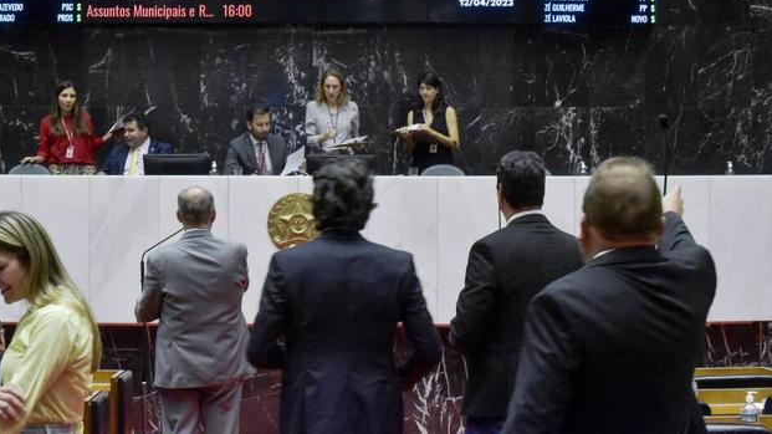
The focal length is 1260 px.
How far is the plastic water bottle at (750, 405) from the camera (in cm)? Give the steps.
Edge pixels: (750, 390), (750, 423)
Real size: about 13.1 cm
Size in pixels = 423 - 390 = 33 px
Depth = focal length * real size / size in pixels = 1260 * 13.1 / 33 = 500.2 cm
